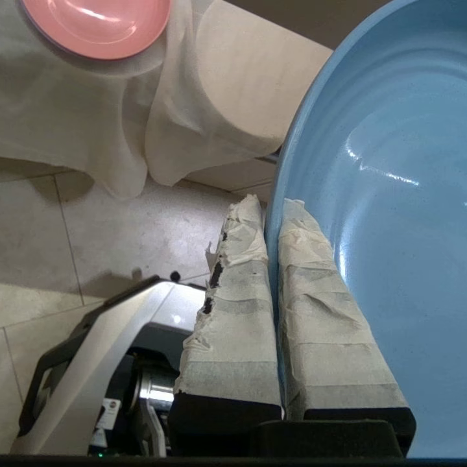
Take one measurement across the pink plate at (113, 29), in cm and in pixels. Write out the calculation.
Real span ≈ 15.1 cm
Edge pixels: (41, 29), (163, 29)
Apparent span = 163 − 41 = 122 px
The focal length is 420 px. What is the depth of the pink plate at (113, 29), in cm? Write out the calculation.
Distance from the camera = focal length × real span / apparent span = 420 × 15.1 / 122 = 52.0 cm
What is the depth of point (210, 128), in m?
0.651
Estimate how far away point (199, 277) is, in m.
1.138
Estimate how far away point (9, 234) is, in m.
0.941
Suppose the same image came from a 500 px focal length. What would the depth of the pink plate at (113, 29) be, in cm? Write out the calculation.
Distance from the camera = focal length × real span / apparent span = 500 × 15.1 / 122 = 61.9 cm
